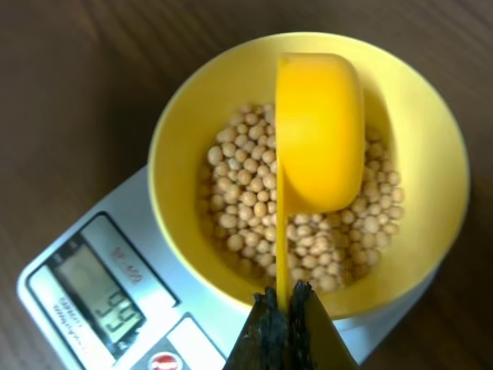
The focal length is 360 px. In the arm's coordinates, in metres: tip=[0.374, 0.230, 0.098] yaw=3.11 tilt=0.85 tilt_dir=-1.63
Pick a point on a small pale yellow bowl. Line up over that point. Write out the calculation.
Small pale yellow bowl: pixel (407, 112)
Where the gripper would land: (270, 342)
Offset right in the image ≈ 0.055 m
Offset up in the image ≈ 0.087 m
Image right, in the arm's axes = (cos(yaw), sin(yaw)) = (cos(3.11), sin(3.11)) = (-1.000, 0.032)
Image up, in the arm's axes = (-sin(yaw), cos(yaw)) = (-0.032, -1.000)
Move = offset right × image right + offset up × image up = 0.055 × (-1.000, 0.032) + 0.087 × (-0.032, -1.000) = (-0.058, -0.085) m
Target = tip + move = (0.374, 0.230) + (-0.058, -0.085) = (0.316, 0.145) m
Length of the move = √((-0.058)² + (-0.085)²) = 0.103 m
Lined up to begin with (within 0.02 m)? 0.103 ≥ 0.02, so no
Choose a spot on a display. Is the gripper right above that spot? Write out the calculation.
Display: pixel (114, 311)
Where the gripper would land: (270, 342)
Offset right in the image ≈ -0.078 m
Offset up in the image ≈ 0.012 m
Image right, in the arm's axes = (cos(yaw), sin(yaw)) = (cos(3.11), sin(3.11)) = (-1.000, 0.032)
Image up, in the arm's axes = (-sin(yaw), cos(yaw)) = (-0.032, -1.000)
Move = offset right × image right + offset up × image up = -0.078 × (-1.000, 0.032) + 0.012 × (-0.032, -1.000) = (0.078, -0.014) m
Target = tip + move = (0.374, 0.230) + (0.078, -0.014) = (0.452, 0.216) m
Length of the move = √(0.078² + (-0.014)²) = 0.079 m
Lined up (within 0.02 m)? 0.079 ≥ 0.02, so no
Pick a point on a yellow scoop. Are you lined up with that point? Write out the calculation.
Yellow scoop: pixel (318, 91)
Where the gripper would land: (270, 342)
Offset right in the image ≈ 0.014 m
Offset up in the image ≈ 0.073 m
Image right, in the arm's axes = (cos(yaw), sin(yaw)) = (cos(3.11), sin(3.11)) = (-1.000, 0.032)
Image up, in the arm's axes = (-sin(yaw), cos(yaw)) = (-0.032, -1.000)
Move = offset right × image right + offset up × image up = 0.014 × (-1.000, 0.032) + 0.073 × (-0.032, -1.000) = (-0.016, -0.073) m
Target = tip + move = (0.374, 0.230) + (-0.016, -0.073) = (0.358, 0.157) m
Length of the move = √((-0.016)² + (-0.073)²) = 0.075 m
Lined up (within 0.02 m)? 0.075 ≥ 0.02, so no
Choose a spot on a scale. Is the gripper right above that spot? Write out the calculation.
Scale: pixel (141, 329)
Where the gripper would land: (270, 342)
Offset right in the image ≈ -0.063 m
Offset up in the image ≈ 0.004 m
Image right, in the arm's axes = (cos(yaw), sin(yaw)) = (cos(3.11), sin(3.11)) = (-1.000, 0.032)
Image up, in the arm's axes = (-sin(yaw), cos(yaw)) = (-0.032, -1.000)
Move = offset right × image right + offset up × image up = -0.063 × (-1.000, 0.032) + 0.004 × (-0.032, -1.000) = (0.063, -0.006) m
Target = tip + move = (0.374, 0.230) + (0.063, -0.006) = (0.437, 0.224) m
Length of the move = √(0.063² + (-0.006)²) = 0.063 m
Lined up (within 0.02 m)? 0.063 ≥ 0.02, so no
